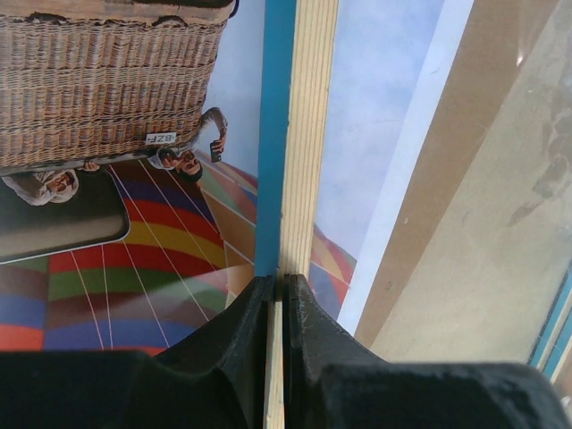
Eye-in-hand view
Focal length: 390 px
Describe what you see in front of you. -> Your dark gripper is at a long strip with a blue side and a pale wooden side, over a picture of a wicker basket and a colourful hot-air balloon, with a translucent brownish surface on the right.
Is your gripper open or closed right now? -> It looks closed, with its two dark fingers nearly touching.
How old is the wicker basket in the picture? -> Can't tell from a photo.
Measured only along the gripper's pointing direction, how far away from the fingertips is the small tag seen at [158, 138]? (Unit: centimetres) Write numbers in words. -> two centimetres
